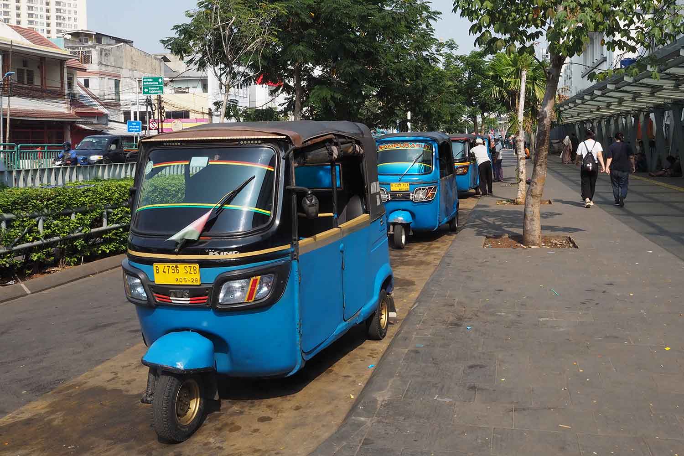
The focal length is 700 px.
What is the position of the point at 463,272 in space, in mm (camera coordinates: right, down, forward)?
(1713, 620, 9805)

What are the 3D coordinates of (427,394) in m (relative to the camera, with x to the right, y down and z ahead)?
(0.63, 1.23, 5.14)

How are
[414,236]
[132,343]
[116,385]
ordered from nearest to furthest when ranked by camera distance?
[116,385] → [132,343] → [414,236]

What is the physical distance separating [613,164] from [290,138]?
13.4m

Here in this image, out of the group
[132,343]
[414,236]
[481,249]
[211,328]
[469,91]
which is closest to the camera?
[211,328]

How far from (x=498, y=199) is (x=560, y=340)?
15115mm

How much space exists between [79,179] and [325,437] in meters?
13.5

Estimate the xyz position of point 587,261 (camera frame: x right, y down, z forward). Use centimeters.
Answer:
(358, 50, 1016)

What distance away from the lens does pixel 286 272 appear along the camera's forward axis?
4.80 metres

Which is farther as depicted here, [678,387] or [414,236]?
[414,236]

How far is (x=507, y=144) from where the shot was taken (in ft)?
252

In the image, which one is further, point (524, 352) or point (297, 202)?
point (524, 352)

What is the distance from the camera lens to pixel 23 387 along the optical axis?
5.82m

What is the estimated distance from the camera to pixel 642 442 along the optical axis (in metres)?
4.24

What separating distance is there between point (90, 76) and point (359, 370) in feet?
191

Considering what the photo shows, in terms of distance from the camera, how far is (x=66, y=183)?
1177cm

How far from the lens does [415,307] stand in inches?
306

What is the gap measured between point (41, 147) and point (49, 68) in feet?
84.8

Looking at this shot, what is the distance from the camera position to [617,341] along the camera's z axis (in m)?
6.27

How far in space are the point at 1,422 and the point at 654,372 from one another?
4.97 metres

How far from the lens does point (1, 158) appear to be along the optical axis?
1633 centimetres

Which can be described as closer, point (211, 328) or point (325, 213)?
point (211, 328)

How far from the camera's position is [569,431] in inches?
174
